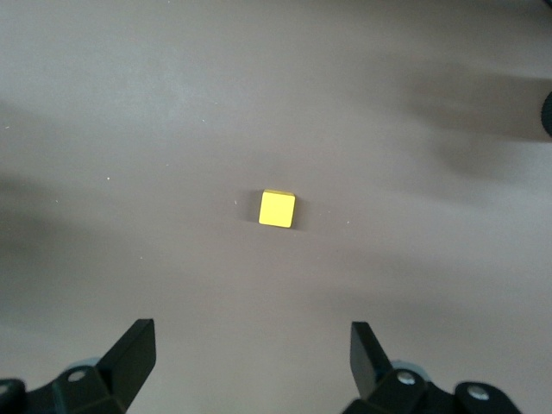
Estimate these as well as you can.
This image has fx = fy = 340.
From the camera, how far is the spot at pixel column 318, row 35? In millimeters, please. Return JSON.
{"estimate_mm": 523}

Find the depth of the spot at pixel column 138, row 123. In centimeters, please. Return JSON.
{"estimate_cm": 55.4}

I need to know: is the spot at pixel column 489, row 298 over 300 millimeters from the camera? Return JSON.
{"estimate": true}

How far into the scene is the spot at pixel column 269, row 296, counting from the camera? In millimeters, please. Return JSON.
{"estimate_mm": 589}

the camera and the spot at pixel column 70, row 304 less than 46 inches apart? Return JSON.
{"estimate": true}

